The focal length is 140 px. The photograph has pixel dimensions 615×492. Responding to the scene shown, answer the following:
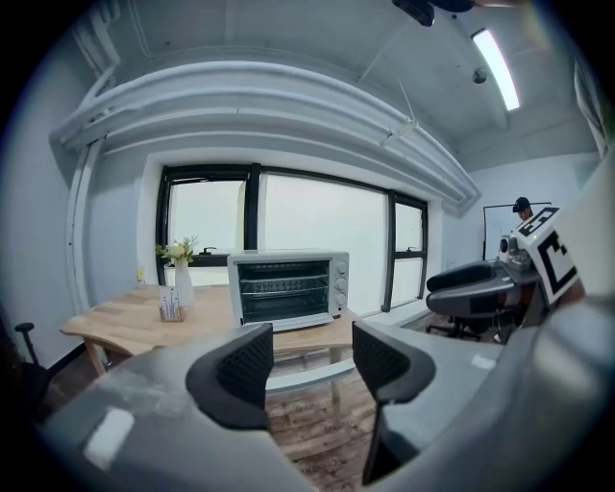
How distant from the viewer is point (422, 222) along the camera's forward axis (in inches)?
79.37

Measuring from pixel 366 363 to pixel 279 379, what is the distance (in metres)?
0.334

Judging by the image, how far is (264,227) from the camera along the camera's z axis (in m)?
1.328

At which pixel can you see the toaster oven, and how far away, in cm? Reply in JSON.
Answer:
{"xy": [289, 287], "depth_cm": 48.8}

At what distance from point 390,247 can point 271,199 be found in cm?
154.3

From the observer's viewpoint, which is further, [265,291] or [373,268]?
[373,268]

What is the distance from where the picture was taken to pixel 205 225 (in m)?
1.164

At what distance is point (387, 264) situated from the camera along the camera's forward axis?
1.764 metres

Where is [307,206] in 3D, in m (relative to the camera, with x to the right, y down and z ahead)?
(-0.028, -0.432, 1.454)

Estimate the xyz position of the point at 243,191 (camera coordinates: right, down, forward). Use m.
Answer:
(-0.620, -0.522, 1.220)

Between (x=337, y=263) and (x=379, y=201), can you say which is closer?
(x=337, y=263)

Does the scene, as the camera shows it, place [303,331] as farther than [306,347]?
Yes

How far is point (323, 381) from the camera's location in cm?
27.8

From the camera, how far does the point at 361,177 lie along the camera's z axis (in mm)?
1470

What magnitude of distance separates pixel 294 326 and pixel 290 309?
84 mm

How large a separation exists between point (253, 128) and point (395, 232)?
1945 mm

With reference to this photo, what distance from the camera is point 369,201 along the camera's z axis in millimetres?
1696

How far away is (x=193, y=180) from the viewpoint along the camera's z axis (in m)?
1.055
